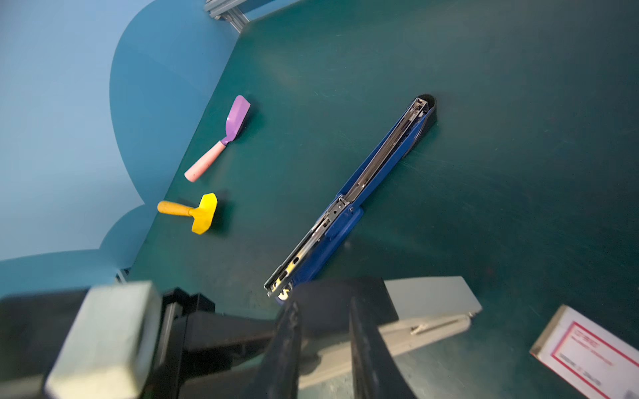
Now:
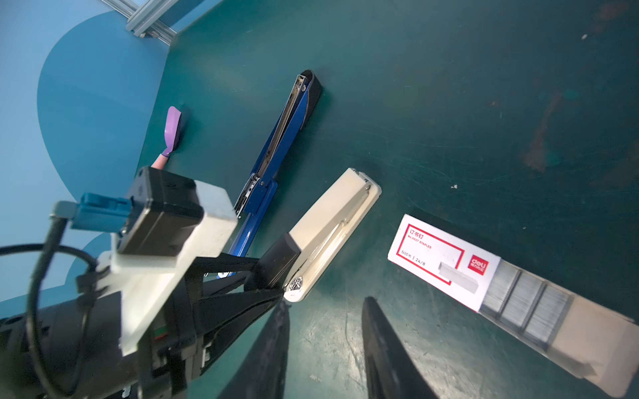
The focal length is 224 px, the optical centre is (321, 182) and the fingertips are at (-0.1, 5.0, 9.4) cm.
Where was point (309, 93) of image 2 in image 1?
[425, 121]
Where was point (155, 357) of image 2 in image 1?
out of view
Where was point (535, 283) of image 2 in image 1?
out of view
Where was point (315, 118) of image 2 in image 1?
[421, 148]
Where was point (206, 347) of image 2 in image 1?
out of view
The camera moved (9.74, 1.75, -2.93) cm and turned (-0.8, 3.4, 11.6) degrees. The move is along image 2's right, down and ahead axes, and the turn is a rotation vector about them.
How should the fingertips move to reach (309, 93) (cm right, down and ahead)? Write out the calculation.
In image 1: (425, 121)
Lens distortion: small
With the camera's turn undone = (425, 121) rotated by (0.8, -3.4, -11.6) degrees = (396, 101)
Disparity in x = 396 − 309 = 87 px
Pixels from centre = 396 − 321 = 75 px
Depth = (focal length × move right − pixels from centre × move ahead) ÷ disparity = (224 × 9.74 − 75 × (-2.93)) ÷ 87 = (2181.76 − (-219.75)) ÷ 87 = 2401.51 ÷ 87 = 27.6 cm
Right of the camera ≈ -1.5 cm
Down from the camera ≈ -10.2 cm
From the fingertips = (right, down, depth) − fingertips = (-1.5, -10.2, 27.6) − (-0.1, 5.0, 9.4) = (-1.4, -15.2, 18.2) cm
Between the fingers? no
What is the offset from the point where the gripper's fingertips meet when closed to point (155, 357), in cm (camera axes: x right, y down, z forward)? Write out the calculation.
In image 1: out of view, so can't triangulate
Depth ≈ 12.7 cm
Right of the camera ≈ -9.4 cm
Down from the camera ≈ 9.4 cm
From the fingertips = (right, down, depth) − fingertips = (-9.4, 9.4, 12.7) − (-0.1, 5.0, 9.4) = (-9.3, 4.4, 3.3) cm
Between the fingers? no
